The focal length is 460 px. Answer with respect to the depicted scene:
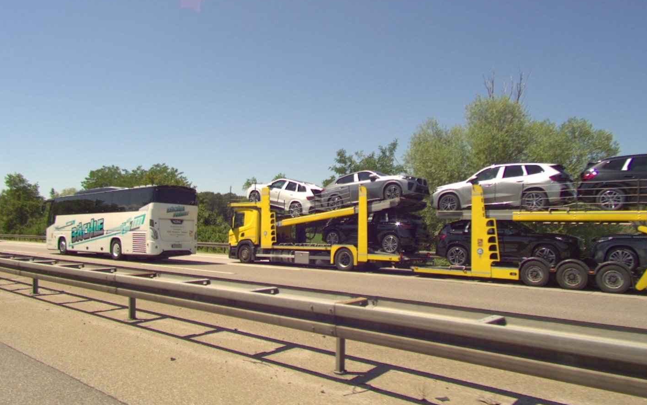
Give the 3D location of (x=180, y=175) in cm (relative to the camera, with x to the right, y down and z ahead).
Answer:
(-1733, -311, 5422)

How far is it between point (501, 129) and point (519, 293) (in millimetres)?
18182

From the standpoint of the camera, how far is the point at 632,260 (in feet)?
43.2

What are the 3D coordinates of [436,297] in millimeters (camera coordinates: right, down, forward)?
(2612, 2161, 10879)

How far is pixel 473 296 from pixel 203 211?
11.4 meters

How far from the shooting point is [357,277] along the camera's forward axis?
51.1 ft

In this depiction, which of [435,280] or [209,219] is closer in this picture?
[435,280]

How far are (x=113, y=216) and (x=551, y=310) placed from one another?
19.0m

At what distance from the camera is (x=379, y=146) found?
97.9 ft

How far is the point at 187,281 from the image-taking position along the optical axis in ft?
42.0

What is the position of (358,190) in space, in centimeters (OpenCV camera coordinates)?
(139, -47, 1856)

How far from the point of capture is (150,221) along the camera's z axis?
1934 centimetres

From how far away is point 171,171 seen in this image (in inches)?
2095

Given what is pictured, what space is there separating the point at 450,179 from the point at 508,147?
12.1m

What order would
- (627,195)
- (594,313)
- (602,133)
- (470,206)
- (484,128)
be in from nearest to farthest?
(594,313), (627,195), (470,206), (602,133), (484,128)

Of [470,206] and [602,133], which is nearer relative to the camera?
[470,206]

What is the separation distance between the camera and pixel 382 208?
17603 mm

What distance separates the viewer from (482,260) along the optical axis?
17508 mm

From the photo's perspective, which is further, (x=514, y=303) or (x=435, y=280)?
(x=435, y=280)

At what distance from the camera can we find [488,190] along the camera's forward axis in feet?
53.1

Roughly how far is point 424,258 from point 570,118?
1409 centimetres

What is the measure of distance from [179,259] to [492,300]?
1227 centimetres

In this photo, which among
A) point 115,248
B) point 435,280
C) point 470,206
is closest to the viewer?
point 435,280
